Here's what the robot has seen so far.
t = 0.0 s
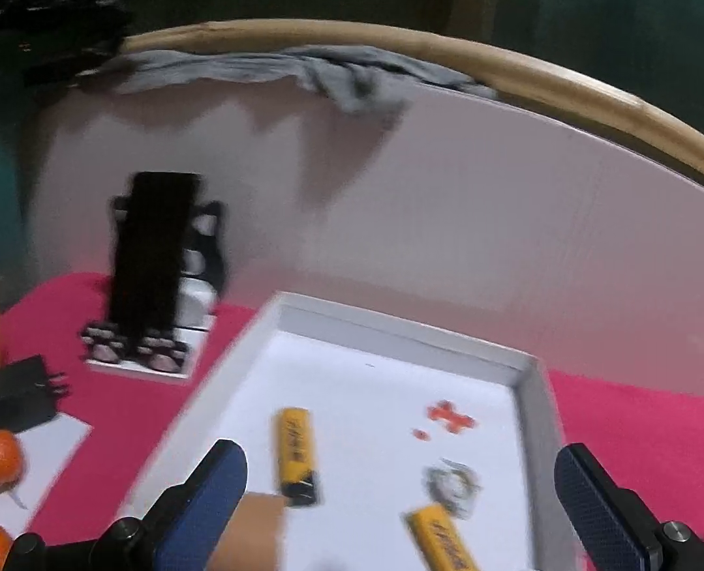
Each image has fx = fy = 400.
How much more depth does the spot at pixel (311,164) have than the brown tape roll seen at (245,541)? about 19.0 cm
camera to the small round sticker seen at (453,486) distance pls about 23.8 cm
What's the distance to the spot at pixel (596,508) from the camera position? about 7.0 cm
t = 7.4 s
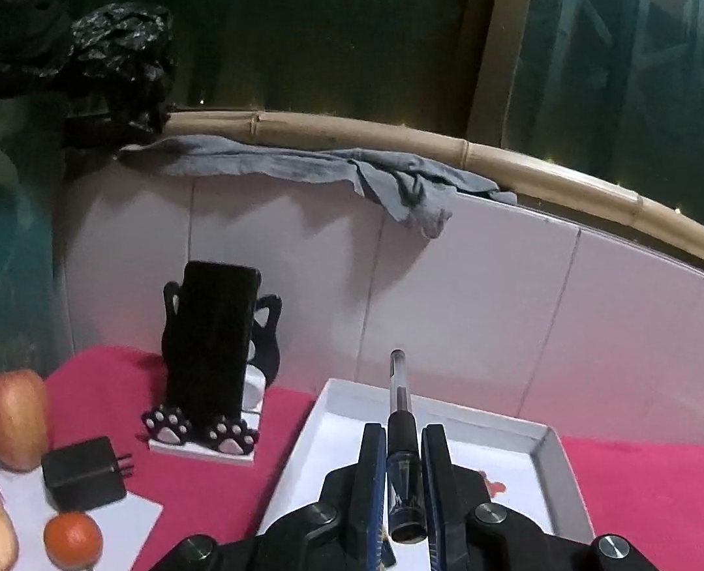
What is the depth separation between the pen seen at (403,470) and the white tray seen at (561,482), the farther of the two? about 21.7 cm
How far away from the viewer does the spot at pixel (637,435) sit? about 41.7 cm
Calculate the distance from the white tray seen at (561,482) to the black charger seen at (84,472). about 42.1 cm
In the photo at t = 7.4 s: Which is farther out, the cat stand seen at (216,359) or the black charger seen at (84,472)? the cat stand
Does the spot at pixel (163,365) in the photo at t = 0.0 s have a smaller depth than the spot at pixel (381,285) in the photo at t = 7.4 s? yes
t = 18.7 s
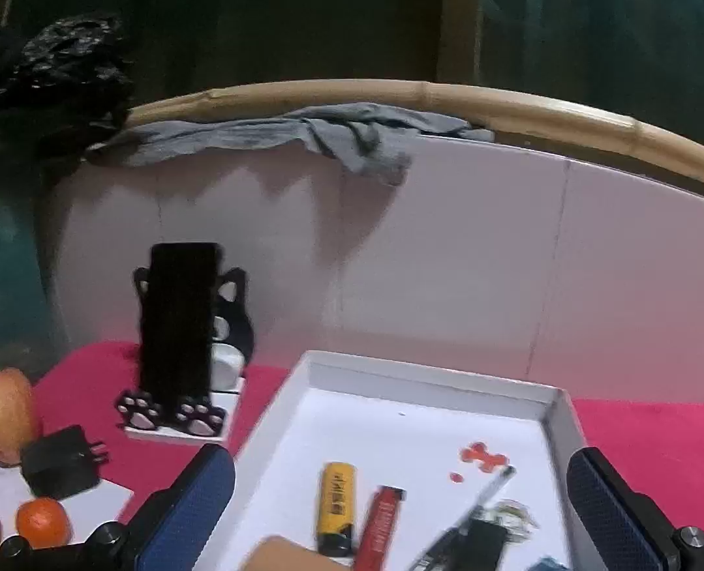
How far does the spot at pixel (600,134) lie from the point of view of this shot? about 32.2 cm
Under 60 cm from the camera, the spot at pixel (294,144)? yes
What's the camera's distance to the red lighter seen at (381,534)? about 22.4 cm
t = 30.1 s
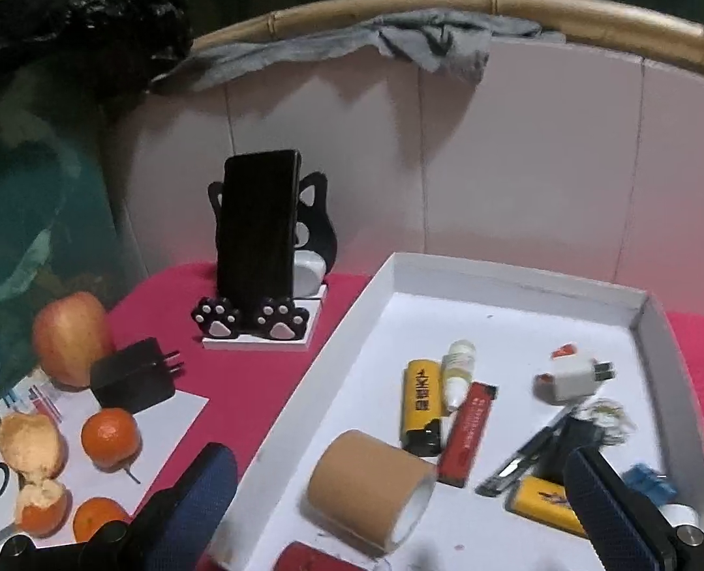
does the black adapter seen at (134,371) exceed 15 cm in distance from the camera yes
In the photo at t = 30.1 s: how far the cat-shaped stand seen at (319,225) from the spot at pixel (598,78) about 28.8 cm
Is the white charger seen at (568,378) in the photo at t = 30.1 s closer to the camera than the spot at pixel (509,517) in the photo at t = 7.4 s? no
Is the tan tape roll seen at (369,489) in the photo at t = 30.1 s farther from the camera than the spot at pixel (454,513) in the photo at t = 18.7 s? no
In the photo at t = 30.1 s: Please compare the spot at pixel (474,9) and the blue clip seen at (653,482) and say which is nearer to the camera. the blue clip seen at (653,482)
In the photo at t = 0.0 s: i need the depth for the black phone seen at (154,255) about 31.5 cm
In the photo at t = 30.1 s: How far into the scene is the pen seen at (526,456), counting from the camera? about 20.7 cm
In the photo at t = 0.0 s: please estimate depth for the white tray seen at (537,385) about 32.3 cm
